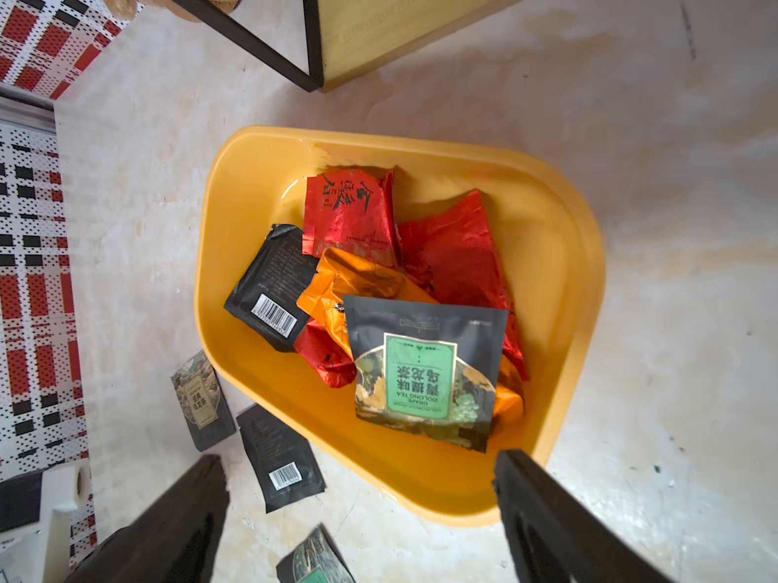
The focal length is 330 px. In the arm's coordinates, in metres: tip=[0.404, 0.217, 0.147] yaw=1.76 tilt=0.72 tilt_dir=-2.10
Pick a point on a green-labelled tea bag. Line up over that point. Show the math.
Green-labelled tea bag: pixel (420, 373)
Spot straight below the gripper: (459, 392)
Offset right in the image ≈ -0.020 m
Offset up in the image ≈ 0.008 m
Image right, in the arm's axes = (cos(yaw), sin(yaw)) = (cos(1.76), sin(1.76)) = (-0.188, 0.982)
Image up, in the arm's axes = (-sin(yaw), cos(yaw)) = (-0.982, -0.188)
Move = offset right × image right + offset up × image up = -0.020 × (-0.188, 0.982) + 0.008 × (-0.982, -0.188) = (-0.004, -0.021) m
New position = tip + move = (0.404, 0.217) + (-0.004, -0.021) = (0.400, 0.196) m
Distance to move = √((-0.004)² + (-0.021)²) = 0.021 m
Already lined up (within 0.02 m)? 0.021 ≥ 0.02, so no
